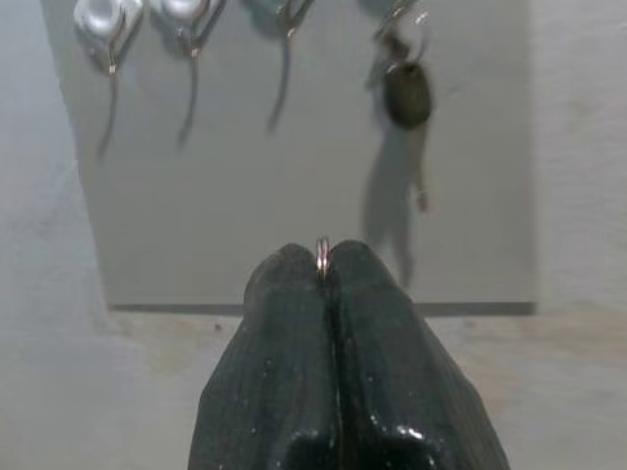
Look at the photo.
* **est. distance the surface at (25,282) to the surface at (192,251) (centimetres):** 16.2
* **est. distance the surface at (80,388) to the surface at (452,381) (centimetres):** 41.7
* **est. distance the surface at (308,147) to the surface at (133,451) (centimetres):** 28.7
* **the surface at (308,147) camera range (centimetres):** 31.0
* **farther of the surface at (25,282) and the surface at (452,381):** surface at (25,282)
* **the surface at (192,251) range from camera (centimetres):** 35.0
